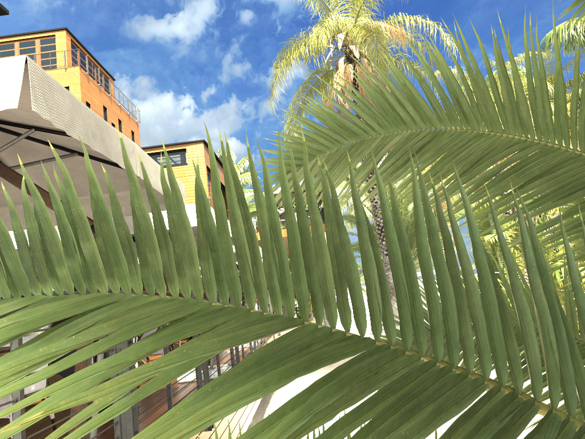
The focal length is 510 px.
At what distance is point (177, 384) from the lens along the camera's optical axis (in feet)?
18.9

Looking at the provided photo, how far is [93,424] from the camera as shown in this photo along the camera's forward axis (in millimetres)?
474

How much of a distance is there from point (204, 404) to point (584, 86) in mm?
1145

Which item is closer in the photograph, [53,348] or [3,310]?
[53,348]

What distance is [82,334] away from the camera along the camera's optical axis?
0.55 m

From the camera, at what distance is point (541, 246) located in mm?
1050

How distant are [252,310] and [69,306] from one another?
8.9 inches

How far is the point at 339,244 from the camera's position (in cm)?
68

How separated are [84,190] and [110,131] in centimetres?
169

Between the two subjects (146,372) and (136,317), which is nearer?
(146,372)

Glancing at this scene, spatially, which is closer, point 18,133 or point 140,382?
point 140,382

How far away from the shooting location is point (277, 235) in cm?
69

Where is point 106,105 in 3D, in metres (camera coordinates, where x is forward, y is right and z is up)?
(32.66, -11.99, 6.73)

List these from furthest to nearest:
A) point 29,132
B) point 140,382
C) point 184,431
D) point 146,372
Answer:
point 29,132 → point 140,382 → point 146,372 → point 184,431

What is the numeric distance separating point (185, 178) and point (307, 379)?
29.0ft

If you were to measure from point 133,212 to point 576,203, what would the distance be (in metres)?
7.54

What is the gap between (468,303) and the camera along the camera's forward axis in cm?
60

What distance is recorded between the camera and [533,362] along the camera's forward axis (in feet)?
1.83

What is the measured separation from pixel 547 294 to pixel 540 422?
19cm

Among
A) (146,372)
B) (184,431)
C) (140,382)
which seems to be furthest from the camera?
(140,382)

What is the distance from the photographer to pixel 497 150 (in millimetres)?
1311

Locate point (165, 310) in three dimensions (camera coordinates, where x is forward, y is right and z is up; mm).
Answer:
(620, -155, -123)

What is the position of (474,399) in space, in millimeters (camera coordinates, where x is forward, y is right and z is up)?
(498, 179, -186)
